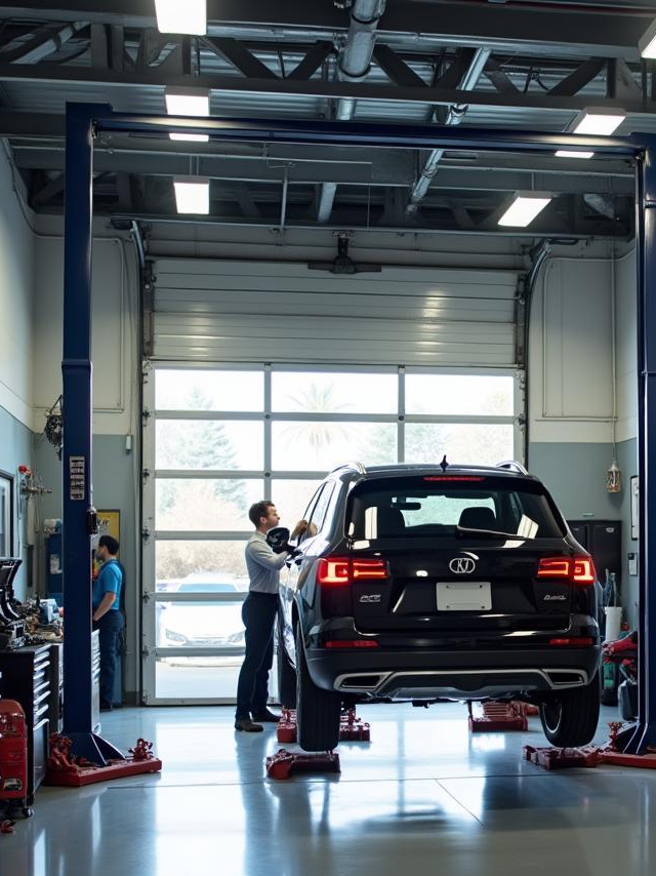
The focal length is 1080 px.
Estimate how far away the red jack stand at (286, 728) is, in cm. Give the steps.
Edges: (286, 708), (286, 745)
Physical size: about 27.1 cm
Size in pixels = 745 - 708 = 37 px
Depth = focal length * physical size / size in pixels = 1080 * 27.1 / 37 = 791.0 cm
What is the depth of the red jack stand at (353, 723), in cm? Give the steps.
Edges: (354, 704), (354, 742)
Physical size: about 28.5 cm
Size in pixels = 742 - 704 = 38 px
Depth = focal length * physical size / size in pixels = 1080 * 28.5 / 38 = 810.0 cm
